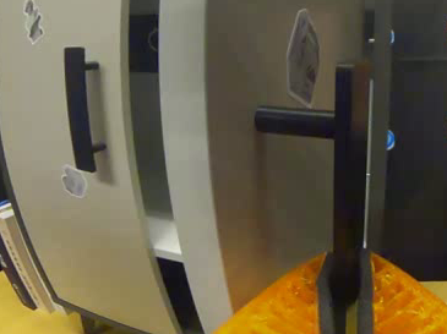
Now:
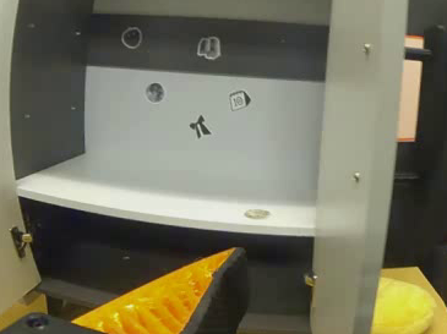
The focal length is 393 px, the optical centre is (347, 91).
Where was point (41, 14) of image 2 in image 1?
hidden
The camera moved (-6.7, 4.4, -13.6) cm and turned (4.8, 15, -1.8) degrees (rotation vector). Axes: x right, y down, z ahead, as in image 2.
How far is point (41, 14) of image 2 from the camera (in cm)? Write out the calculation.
In image 1: hidden, so can't triangulate
Depth ≈ 46.0 cm
